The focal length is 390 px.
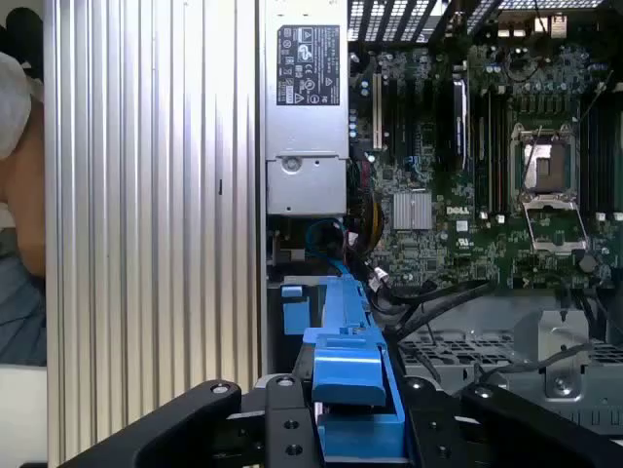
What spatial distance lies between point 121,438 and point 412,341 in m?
0.411

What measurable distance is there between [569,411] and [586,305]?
142 mm

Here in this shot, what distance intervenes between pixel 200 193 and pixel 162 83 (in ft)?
0.470

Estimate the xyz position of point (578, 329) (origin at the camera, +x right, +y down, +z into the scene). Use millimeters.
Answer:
(258, 88, 369)

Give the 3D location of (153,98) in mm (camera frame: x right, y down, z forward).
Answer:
(-197, -172, 473)

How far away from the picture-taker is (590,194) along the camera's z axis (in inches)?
17.37

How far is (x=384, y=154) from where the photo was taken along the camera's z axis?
0.446 meters

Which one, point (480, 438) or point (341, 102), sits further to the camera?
point (341, 102)

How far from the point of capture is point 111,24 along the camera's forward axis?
470 mm

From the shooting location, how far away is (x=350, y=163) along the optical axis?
38.5 cm

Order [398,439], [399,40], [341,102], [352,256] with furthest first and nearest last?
[399,40] > [352,256] > [341,102] > [398,439]

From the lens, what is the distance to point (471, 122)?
0.434 metres

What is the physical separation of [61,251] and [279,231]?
314mm

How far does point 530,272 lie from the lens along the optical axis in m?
0.448

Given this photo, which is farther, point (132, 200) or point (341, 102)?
point (132, 200)

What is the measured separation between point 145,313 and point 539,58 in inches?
21.88

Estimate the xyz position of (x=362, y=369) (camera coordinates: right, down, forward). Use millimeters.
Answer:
(14, 36, 105)

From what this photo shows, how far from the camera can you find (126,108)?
18.62 inches

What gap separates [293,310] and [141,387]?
0.282 m

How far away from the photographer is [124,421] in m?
0.472

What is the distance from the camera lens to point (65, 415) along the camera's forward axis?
474 millimetres

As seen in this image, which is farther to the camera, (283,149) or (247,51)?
(247,51)

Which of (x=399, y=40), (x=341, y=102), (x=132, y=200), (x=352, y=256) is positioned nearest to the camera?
(x=341, y=102)
